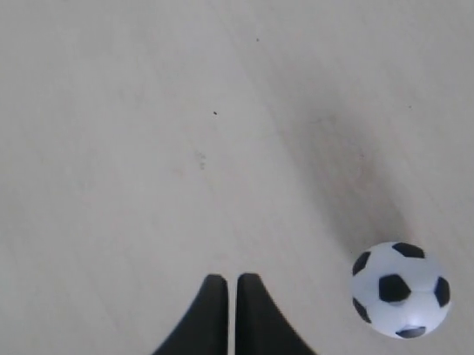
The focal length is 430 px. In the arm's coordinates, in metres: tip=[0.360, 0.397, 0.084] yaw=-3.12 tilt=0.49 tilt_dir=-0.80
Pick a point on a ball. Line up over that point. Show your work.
Ball: at (401, 289)
Going straight down, the gripper lands at: (288, 261)
Offset right in the image ≈ 0.046 m
Offset up in the image ≈ 0.000 m
Image right, in the arm's axes = (cos(yaw), sin(yaw)) = (cos(-3.12), sin(-3.12)) = (-1.000, -0.022)
Image up, in the arm's axes = (-sin(yaw), cos(yaw)) = (0.022, -1.000)
Move = offset right × image right + offset up × image up = 0.046 × (-1.000, -0.022) + 0.000 × (0.022, -1.000) = (-0.046, -0.001) m
New position = tip + move = (0.360, 0.397) + (-0.046, -0.001) = (0.314, 0.396) m
Distance to move = √((-0.046)² + (-0.001)²) = 0.046 m
Already lined up (within 0.02 m)? 0.046 ≥ 0.02, so no
